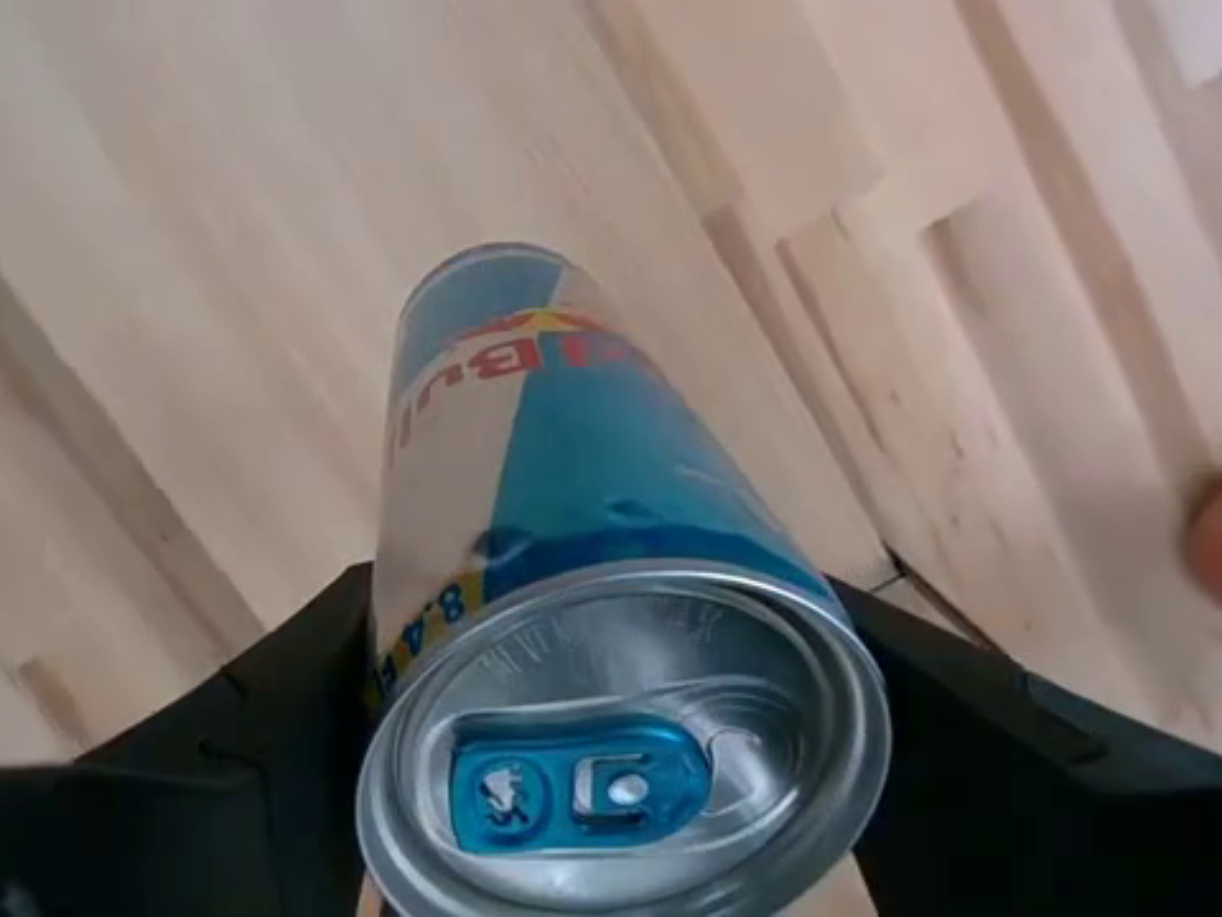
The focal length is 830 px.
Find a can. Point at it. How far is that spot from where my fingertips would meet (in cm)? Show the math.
Where the fingertips would meet: at (617, 600), depth ≈ 10.9 cm
Can: at (627, 762), depth ≈ 7.7 cm
Forward = object depth − fingertip depth = 7.7 − 10.9 = -3.2 cm
Right of the fingertips ≈ -0.2 cm
Down from the fingertips ≈ 1.0 cm
Distance = √(forward² + right² + down²) = √((-3.2)² + (-0.2)² + 1.0²) = 3.4 cm
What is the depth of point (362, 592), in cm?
9.4
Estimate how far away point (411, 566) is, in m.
0.08
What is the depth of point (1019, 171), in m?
0.29
